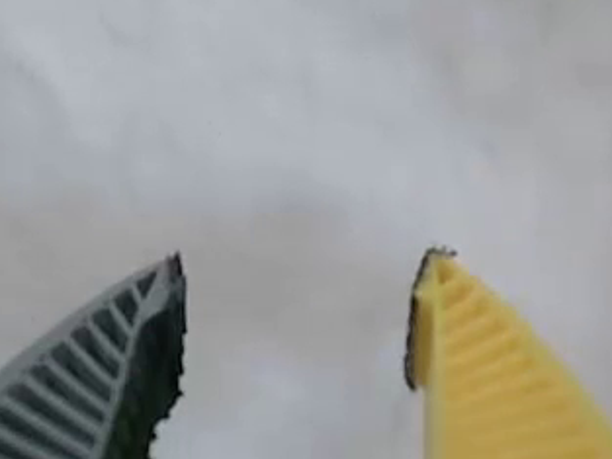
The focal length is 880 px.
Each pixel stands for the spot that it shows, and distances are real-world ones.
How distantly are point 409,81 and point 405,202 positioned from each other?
0.020 m

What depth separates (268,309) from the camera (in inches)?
6.09

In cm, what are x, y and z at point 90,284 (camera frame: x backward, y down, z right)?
(-15.8, 1.0, -3.9)

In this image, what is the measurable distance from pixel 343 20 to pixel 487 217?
1.59 inches

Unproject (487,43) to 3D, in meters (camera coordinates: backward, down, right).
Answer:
(-0.143, -0.030, 0.029)

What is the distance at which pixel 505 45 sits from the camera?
143mm

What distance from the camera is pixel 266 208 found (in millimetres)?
152

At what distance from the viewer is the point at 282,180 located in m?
0.151

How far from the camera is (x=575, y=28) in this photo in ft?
0.462

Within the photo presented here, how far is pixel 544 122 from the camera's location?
5.66 inches

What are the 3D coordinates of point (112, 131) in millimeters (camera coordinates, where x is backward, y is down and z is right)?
(-153, -17, -34)

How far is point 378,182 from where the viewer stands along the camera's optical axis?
0.149 metres

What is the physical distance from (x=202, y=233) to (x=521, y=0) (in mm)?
66

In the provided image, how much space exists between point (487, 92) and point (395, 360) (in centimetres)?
4.8

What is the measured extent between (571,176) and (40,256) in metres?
0.093

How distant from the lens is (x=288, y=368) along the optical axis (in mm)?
156

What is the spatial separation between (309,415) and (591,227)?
2.24 inches

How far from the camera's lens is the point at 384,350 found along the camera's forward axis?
0.503 feet
